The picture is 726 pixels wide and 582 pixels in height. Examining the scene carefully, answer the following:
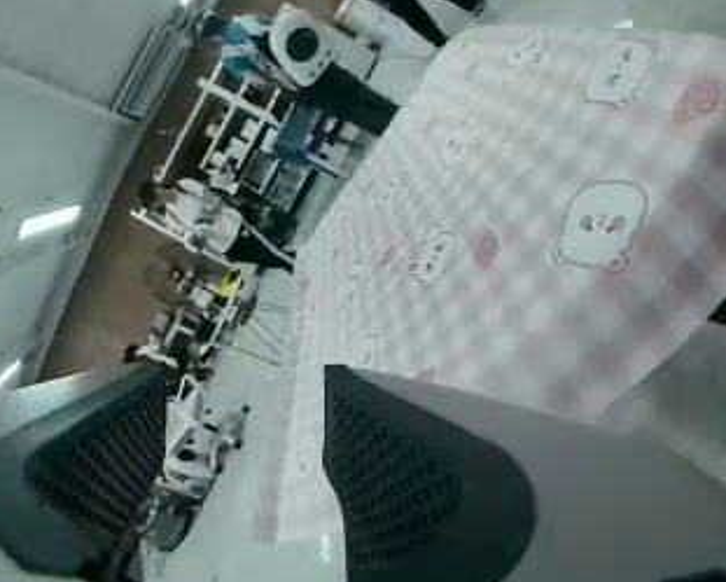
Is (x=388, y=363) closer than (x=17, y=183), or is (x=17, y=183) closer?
(x=388, y=363)

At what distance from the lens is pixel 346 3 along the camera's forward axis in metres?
3.826

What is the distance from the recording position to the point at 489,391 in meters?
0.319

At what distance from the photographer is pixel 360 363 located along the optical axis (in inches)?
19.89

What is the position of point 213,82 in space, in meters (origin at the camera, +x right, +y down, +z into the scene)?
(-1.767, -2.585, 3.595)

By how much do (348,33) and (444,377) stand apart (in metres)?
5.350

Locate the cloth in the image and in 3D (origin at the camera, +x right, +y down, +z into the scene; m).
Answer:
(568, 206), at (0.187, -0.065, 0.311)

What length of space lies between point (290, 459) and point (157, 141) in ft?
15.112

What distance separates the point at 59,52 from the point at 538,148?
347.6 centimetres

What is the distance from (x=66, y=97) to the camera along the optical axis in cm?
200.9

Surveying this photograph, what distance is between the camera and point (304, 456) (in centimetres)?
49.9

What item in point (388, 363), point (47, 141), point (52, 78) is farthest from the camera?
point (47, 141)

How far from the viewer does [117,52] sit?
101.74 inches

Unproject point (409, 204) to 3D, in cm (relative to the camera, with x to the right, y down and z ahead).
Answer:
(7.9, -13.6, 57.8)

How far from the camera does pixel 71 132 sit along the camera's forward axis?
2572 millimetres

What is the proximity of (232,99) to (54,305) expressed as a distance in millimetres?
3849

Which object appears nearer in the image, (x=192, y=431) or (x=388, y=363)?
(x=388, y=363)

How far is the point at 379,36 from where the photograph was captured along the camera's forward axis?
4157 millimetres
